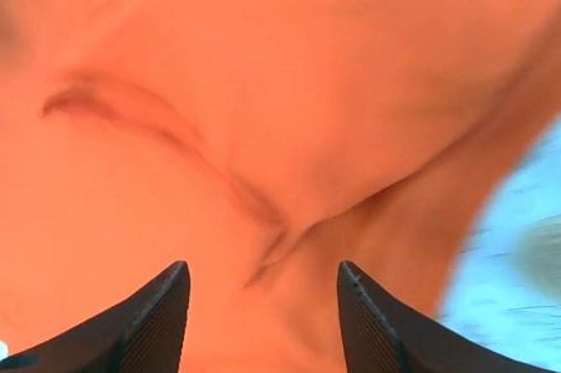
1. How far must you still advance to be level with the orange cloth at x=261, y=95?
Approximately 10.8 cm
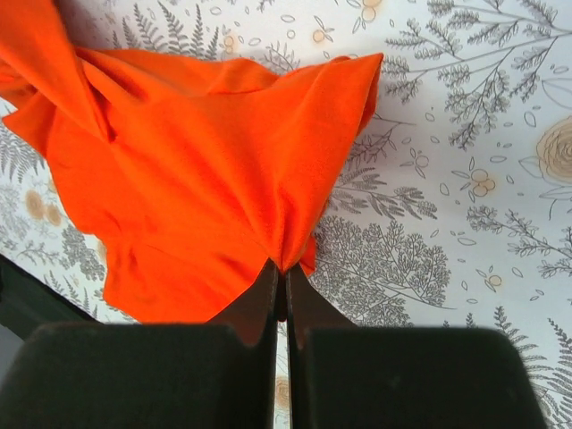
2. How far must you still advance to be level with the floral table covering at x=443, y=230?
Approximately 7.0 cm
